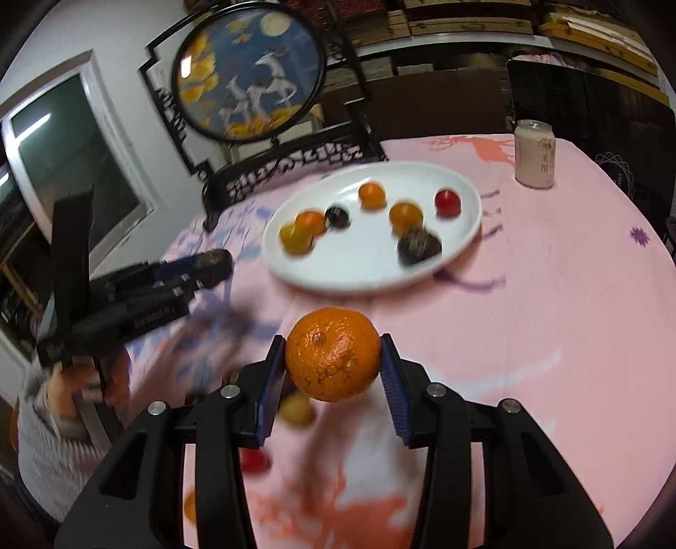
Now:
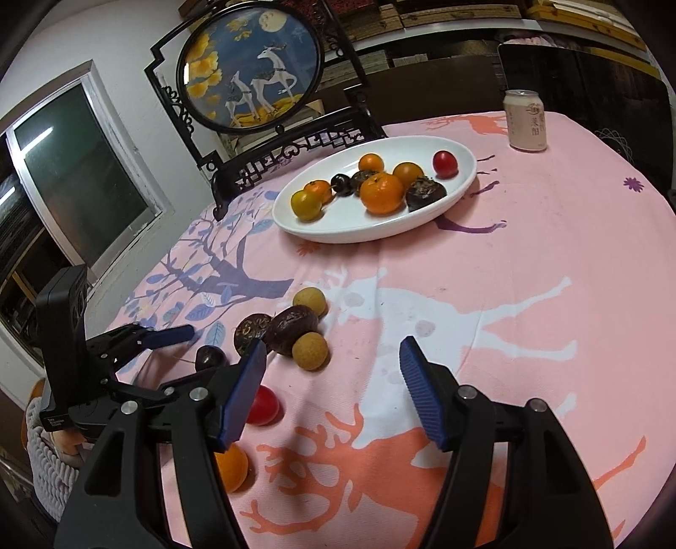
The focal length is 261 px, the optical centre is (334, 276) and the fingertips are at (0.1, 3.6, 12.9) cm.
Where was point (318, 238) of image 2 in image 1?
[307, 285]
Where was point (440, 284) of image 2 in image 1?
[432, 348]
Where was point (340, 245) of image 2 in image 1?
[331, 296]
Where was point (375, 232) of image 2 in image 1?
[367, 289]
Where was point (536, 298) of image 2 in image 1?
[527, 370]
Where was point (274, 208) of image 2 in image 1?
[264, 233]
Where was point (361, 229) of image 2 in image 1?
[353, 282]
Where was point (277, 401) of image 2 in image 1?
[265, 456]
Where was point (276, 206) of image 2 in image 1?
[266, 232]
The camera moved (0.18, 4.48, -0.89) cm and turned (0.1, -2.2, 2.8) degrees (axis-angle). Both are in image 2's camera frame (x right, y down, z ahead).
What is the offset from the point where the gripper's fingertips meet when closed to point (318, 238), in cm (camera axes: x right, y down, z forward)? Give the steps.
Same point in image 1: (307, 285)
Lens distortion: small
With the camera's turn undone = (307, 285) rotated by (-0.1, 2.2, -2.8) degrees = (318, 286)
Parallax in y = 286 - 238 = 48 px
Pixels from centre = 286 - 276 = 10 px
Depth = (focal length × move down - pixels from centre × move ahead) / parallax = (261 × 4.48 - 10 × (-0.89)) / 48 = (1169.28 - (-8.9)) / 48 = 1178.18 / 48 = 24.5 cm
Right of the camera = (x - centre x) × depth / focal length = (318 - 334) × 24.5 / 261 = -1.5 cm
Down from the camera = (y - centre y) × depth / focal length = (238 - 276) × 24.5 / 261 = -3.6 cm
From the fingertips = (right, down, depth) - fingertips = (-1.5, -3.6, 24.5) - (0.1, 3.6, 12.9) = (-1.6, -7.2, 11.6) cm
Between the fingers? no
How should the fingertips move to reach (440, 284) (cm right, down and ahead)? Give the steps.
Same point in image 1: (432, 348)
Lens distortion: too large to triangulate
Estimated depth ≈ 18.4 cm
Right of the camera ≈ 7.9 cm
Down from the camera ≈ 0.6 cm
From the fingertips = (right, down, depth) - fingertips = (7.9, 0.6, 18.4) - (0.1, 3.6, 12.9) = (7.8, -3.0, 5.5) cm
Between the fingers? no
